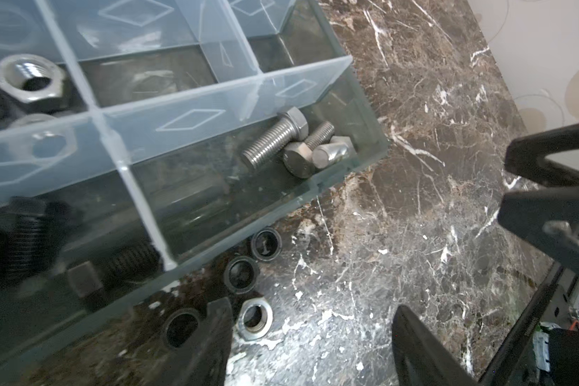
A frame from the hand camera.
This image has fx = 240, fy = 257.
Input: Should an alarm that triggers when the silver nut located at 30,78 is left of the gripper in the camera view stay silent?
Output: No.
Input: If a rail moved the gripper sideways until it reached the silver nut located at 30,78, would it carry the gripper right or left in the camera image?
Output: Left.
